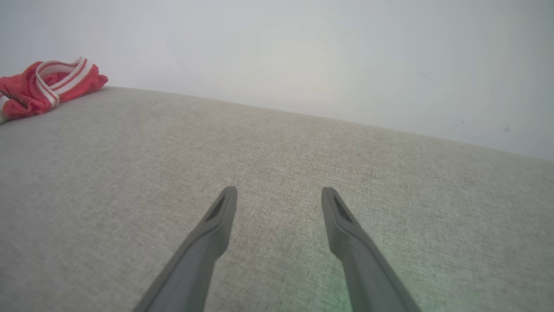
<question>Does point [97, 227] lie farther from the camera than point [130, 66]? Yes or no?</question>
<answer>No</answer>
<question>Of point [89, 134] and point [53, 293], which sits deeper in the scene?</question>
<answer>Point [89, 134]</answer>
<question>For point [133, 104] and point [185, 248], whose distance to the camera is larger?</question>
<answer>Point [133, 104]</answer>
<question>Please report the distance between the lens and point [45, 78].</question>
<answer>309 mm</answer>
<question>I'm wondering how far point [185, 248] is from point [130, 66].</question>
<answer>679 mm</answer>
